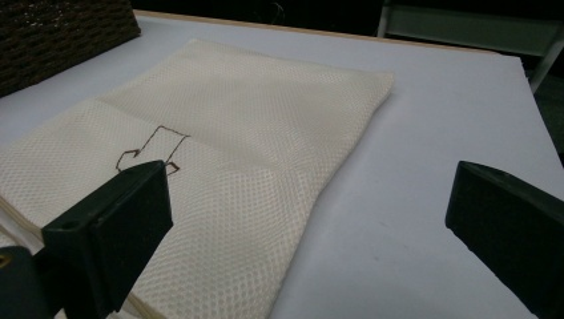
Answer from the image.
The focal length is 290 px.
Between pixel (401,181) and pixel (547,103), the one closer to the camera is pixel (401,181).
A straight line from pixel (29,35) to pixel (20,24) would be 13 mm long.
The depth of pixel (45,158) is 247 mm.
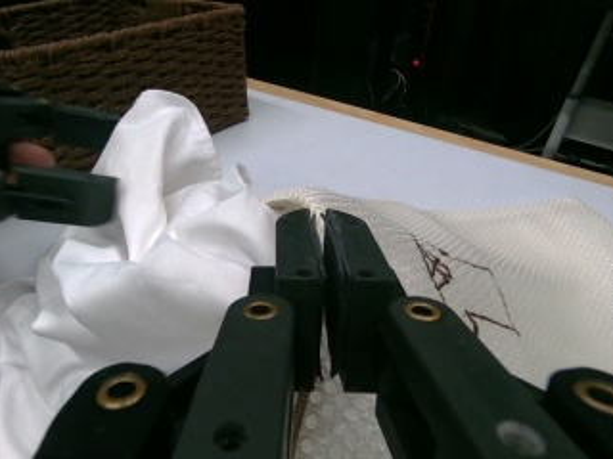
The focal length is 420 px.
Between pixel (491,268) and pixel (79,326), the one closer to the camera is pixel (79,326).
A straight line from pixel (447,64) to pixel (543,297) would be 1475 mm long.
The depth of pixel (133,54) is 353 mm.
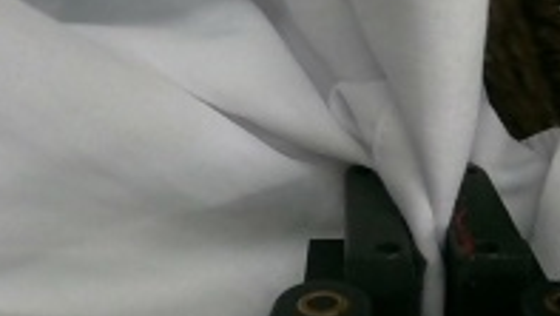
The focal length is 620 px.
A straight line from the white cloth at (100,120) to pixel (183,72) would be 15 mm long.
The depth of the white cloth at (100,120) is 103 mm.
